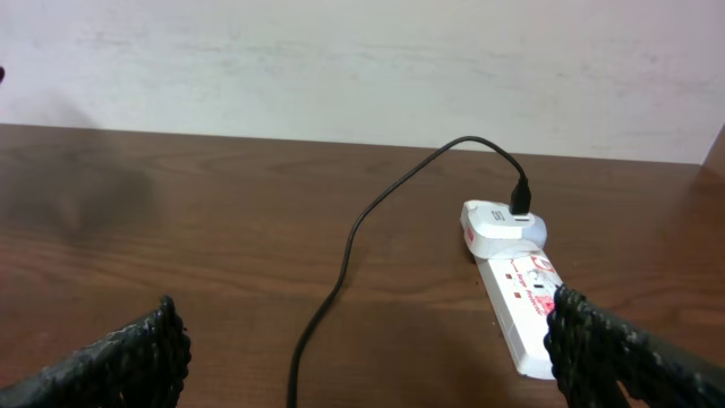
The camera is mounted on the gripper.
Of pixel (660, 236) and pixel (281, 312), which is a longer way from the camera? pixel (660, 236)
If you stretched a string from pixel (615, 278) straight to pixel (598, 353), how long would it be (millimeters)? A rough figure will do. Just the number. 352
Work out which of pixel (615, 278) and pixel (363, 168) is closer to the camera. pixel (615, 278)
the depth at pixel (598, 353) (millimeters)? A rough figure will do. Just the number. 75
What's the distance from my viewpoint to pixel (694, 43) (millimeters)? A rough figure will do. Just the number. 519
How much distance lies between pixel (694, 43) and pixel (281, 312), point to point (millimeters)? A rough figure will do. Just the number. 663
